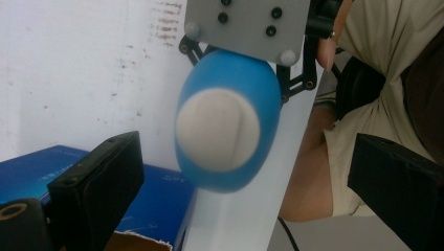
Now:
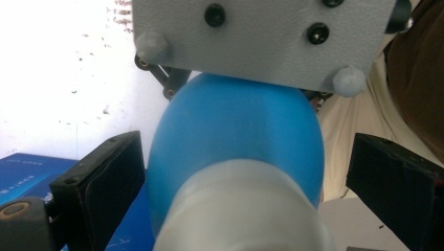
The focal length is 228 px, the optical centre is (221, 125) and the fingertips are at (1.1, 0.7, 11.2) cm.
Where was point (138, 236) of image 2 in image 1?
[164, 223]
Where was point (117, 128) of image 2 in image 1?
[148, 129]
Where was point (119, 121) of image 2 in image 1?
[150, 123]
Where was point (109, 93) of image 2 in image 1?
[144, 97]
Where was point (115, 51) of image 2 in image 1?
[153, 61]
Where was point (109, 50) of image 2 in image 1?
[148, 60]
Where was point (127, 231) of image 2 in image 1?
[151, 220]
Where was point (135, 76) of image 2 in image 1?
[168, 84]
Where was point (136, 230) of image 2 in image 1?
[159, 220]
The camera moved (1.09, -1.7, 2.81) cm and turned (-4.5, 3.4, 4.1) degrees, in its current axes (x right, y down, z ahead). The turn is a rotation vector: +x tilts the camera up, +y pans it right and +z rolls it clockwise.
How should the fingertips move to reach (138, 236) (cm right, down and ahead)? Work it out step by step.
In image 1: (164, 223)
Lens distortion: small
Without the rotation = (164, 223) rotated by (4.5, -3.4, -4.1) degrees = (158, 208)
Parallax in y = 208 - 236 = -28 px
Pixels from centre = 208 - 125 = 83 px
Depth = (focal length * move down - pixels from centre * move ahead) / parallax = (228 * (-1.7) - 83 * 2.81) / (-28) = (-387.6 - 233.23) / (-28) = -620.83 / (-28) = 22.2 cm
Right of the camera ~ -8.1 cm
Down from the camera ~ 11.0 cm
From the fingertips = (right, down, depth) - fingertips = (-8.1, 11.0, 22.2) - (1.1, 0.7, 11.2) = (-9.2, 10.3, 11.0) cm
Between the fingers? no
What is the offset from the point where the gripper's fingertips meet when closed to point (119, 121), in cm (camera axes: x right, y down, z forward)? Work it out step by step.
In image 1: (150, 123)
Lens distortion: small
Without the rotation = (150, 123) rotated by (4.5, -3.4, -4.1) degrees = (134, 111)
Parallax in x = 134 - 119 = 15 px
Pixels from centre = 134 - 221 = -87 px
Depth = (focal length * move right - pixels from centre * move ahead) / parallax = (228 * 1.09 - (-87) * 2.81) / 15 = (248.52 - (-244.47)) / 15 = 492.99 / 15 = 32.9 cm
Right of the camera = (x - centre x) * depth / focal length = (119 - 221) * 32.9 / 228 = -14.7 cm
Down from the camera = (y - centre y) * depth / focal length = (121 - 125) * 32.9 / 228 = -0.6 cm
From the fingertips = (right, down, depth) - fingertips = (-14.7, -0.6, 32.9) - (1.1, 0.7, 11.2) = (-15.8, -1.3, 21.7) cm
Between the fingers? no
